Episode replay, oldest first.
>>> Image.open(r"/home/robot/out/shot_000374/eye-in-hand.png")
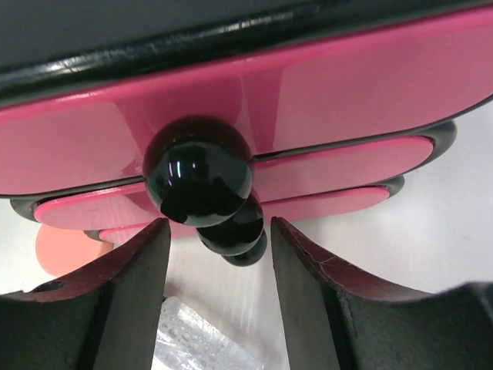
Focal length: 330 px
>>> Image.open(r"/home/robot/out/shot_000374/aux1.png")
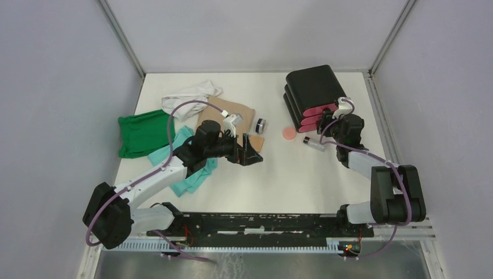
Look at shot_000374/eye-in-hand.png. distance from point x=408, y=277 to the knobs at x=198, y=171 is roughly 0.191 meters
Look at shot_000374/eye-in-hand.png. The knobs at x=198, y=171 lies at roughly 0.082 meters from the camera.
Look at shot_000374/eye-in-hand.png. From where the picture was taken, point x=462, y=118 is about 0.253 meters away.
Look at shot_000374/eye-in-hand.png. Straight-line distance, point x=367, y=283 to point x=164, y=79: 0.064 meters.
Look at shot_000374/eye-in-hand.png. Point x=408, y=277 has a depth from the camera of 0.221 meters.
